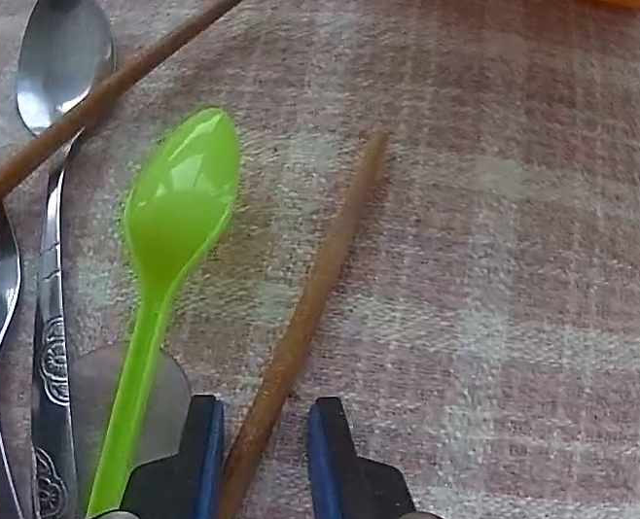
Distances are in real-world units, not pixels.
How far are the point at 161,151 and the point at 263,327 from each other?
46mm

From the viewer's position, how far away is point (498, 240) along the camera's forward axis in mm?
137

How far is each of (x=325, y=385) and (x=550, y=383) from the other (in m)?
0.051

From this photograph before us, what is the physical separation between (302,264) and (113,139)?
0.206 ft

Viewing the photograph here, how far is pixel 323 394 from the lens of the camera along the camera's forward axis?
5.08 inches

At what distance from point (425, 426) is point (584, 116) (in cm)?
9.0

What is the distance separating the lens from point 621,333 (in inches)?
5.07

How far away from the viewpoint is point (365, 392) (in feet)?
0.424

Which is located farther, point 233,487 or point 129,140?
point 129,140

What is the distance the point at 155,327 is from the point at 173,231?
21 millimetres

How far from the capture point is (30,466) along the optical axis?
0.126 m

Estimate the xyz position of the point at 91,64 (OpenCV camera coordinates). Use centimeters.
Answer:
(-6.2, -5.4, 15.1)

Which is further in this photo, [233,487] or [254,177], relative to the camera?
[254,177]

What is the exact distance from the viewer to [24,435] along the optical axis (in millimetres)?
129

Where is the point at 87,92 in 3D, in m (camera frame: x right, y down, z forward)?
(-0.062, -0.046, 0.149)

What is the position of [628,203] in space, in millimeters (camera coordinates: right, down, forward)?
(79, -14, 138)

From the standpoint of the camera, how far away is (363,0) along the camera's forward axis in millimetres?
160

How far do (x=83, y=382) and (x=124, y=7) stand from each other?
11.4cm

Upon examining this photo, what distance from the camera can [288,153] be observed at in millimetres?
147

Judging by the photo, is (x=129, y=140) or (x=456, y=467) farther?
(x=129, y=140)

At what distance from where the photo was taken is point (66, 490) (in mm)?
119
